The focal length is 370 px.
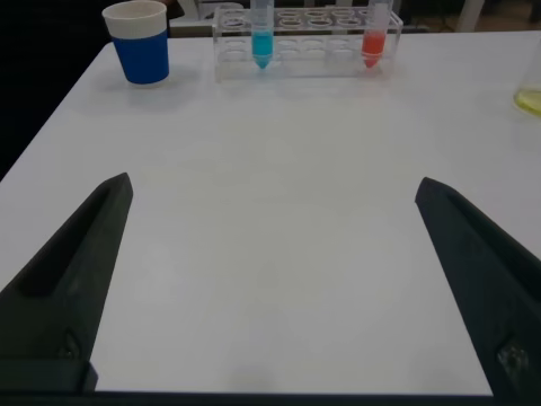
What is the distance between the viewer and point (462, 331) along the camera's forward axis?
24.4 cm

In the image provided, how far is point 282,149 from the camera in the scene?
0.382 m

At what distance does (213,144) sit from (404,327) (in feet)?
0.816

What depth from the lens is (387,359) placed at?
0.228m

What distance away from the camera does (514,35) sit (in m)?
0.620

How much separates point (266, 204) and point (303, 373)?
0.478ft

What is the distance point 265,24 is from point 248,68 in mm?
76

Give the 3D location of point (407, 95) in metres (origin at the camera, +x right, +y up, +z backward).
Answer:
(0.172, 0.136, -0.471)

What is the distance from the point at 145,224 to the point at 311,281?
0.144 metres

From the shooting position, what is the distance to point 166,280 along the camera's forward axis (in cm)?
26.2

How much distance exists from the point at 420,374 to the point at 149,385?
0.161 metres

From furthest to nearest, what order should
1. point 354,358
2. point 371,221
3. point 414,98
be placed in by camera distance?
point 414,98, point 371,221, point 354,358

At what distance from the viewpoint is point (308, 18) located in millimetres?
507

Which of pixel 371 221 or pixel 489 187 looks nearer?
pixel 371 221

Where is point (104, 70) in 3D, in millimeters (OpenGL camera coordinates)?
(-242, 193, -509)

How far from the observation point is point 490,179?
0.356 m

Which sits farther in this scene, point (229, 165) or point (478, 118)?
point (478, 118)

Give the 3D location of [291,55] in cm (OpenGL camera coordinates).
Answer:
(2.9, 21.3, -52.9)

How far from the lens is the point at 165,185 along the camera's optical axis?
1.105 feet

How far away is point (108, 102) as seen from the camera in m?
0.446

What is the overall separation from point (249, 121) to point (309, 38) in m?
0.255

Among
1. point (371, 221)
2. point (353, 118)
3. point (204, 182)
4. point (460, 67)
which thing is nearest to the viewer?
point (371, 221)

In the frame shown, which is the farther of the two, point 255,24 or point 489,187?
point 255,24
